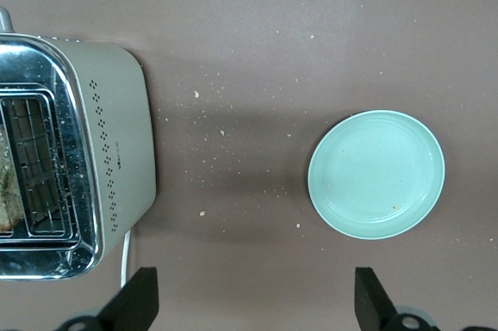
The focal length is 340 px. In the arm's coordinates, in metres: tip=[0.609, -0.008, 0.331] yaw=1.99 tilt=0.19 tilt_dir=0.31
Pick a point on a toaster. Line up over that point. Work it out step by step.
Toaster: at (77, 159)
Where the gripper would land: (276, 128)
Offset right in the image ≈ -0.182 m
Offset up in the image ≈ 0.012 m, ignoring height (the point only appears below the landing spot because of the viewpoint)
Image right, in the arm's axes = (cos(yaw), sin(yaw)) = (cos(1.99), sin(1.99)) = (-0.407, 0.913)
Image up, in the arm's axes = (-sin(yaw), cos(yaw)) = (-0.913, -0.407)
Move = offset right × image right + offset up × image up = -0.182 × (-0.407, 0.913) + 0.012 × (-0.913, -0.407) = (0.063, -0.171) m
New position = tip + move = (0.609, -0.008) + (0.063, -0.171) = (0.672, -0.179) m
Distance to move = √(0.063² + (-0.171)²) = 0.182 m
Lined up before the move (within 0.02 m)? 0.182 ≥ 0.02, so no
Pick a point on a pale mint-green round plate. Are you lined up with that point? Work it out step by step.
Pale mint-green round plate: at (376, 170)
Where the gripper would land: (276, 128)
Offset right in the image ≈ 0.150 m
Offset up in the image ≈ -0.067 m
Image right, in the arm's axes = (cos(yaw), sin(yaw)) = (cos(1.99), sin(1.99)) = (-0.407, 0.913)
Image up, in the arm's axes = (-sin(yaw), cos(yaw)) = (-0.913, -0.407)
Move = offset right × image right + offset up × image up = 0.150 × (-0.407, 0.913) + (-0.067) × (-0.913, -0.407) = (0.000, 0.164) m
New position = tip + move = (0.609, -0.008) + (0.000, 0.164) = (0.609, 0.156) m
Distance to move = √(0.000² + 0.164²) = 0.164 m
Lined up (within 0.02 m)? 0.164 ≥ 0.02, so no
